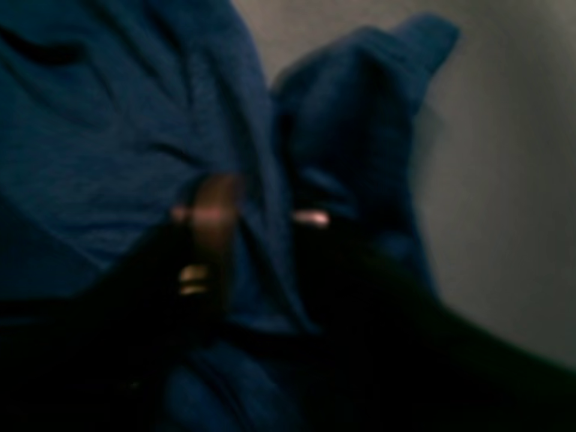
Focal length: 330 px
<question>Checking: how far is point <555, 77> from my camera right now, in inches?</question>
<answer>4.1</answer>
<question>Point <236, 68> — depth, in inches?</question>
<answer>4.3</answer>
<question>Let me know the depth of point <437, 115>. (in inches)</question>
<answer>4.2</answer>
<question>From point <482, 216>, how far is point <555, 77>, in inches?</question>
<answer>1.8</answer>
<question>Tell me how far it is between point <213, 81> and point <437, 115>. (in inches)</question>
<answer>2.9</answer>
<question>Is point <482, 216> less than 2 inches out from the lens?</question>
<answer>no</answer>
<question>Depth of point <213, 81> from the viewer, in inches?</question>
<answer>4.4</answer>
